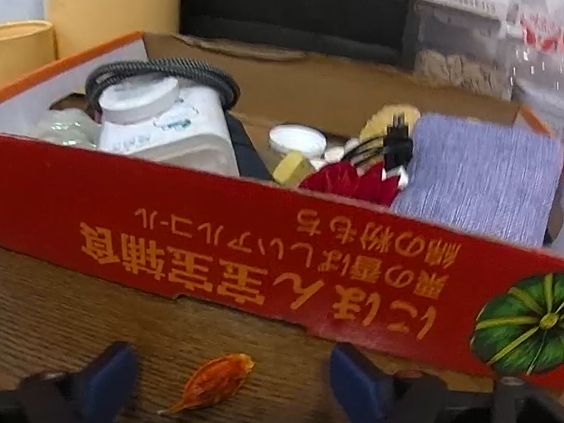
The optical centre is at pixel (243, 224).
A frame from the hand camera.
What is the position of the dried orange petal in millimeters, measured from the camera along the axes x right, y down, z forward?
(-8, 50, 162)
